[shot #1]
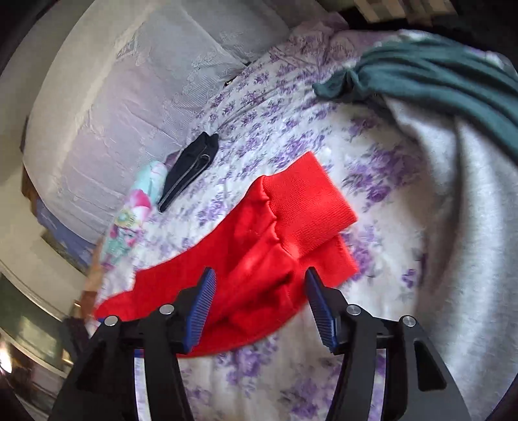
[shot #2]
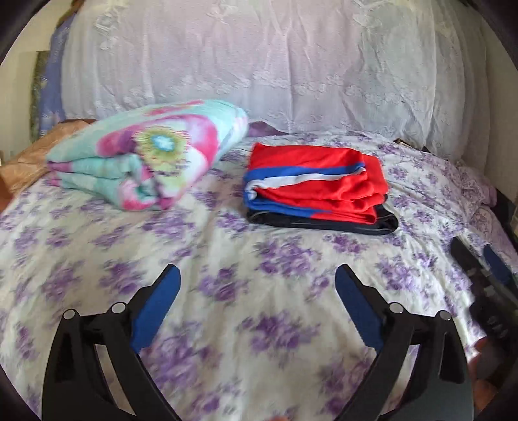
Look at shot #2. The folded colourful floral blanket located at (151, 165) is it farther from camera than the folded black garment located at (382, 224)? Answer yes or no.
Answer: No
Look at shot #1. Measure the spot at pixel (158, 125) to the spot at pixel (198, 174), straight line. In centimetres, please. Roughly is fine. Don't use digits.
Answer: Forty-six centimetres
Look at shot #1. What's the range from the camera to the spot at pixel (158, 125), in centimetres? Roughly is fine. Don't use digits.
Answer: Seventy-four centimetres
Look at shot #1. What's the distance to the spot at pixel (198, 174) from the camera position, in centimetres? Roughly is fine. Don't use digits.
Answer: Fifty-four centimetres
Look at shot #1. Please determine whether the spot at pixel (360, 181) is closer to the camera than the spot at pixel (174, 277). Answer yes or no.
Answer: Yes
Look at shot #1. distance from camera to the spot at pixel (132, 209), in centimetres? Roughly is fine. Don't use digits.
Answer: Sixty-two centimetres
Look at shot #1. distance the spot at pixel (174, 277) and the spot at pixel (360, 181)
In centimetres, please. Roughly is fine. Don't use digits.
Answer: Twenty-five centimetres
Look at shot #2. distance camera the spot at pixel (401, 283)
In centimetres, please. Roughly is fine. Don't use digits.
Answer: Nineteen centimetres
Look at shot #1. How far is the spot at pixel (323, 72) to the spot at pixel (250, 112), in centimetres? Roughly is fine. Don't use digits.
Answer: Twenty-five centimetres
